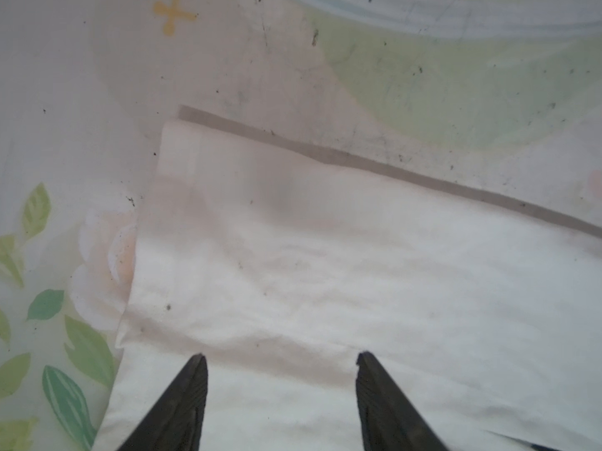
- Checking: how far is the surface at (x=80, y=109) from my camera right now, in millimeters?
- The camera is 150 mm from the surface at (x=80, y=109).
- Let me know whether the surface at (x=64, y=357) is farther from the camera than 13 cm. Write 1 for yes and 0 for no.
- 1
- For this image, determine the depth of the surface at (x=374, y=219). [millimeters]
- It's roughly 160 mm from the lens.
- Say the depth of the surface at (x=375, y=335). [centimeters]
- I'd estimate 16.7 cm.
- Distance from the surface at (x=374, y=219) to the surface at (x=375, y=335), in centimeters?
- Straight line: 6.2 cm.
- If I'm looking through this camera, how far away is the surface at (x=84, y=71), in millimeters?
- Around 148 mm.
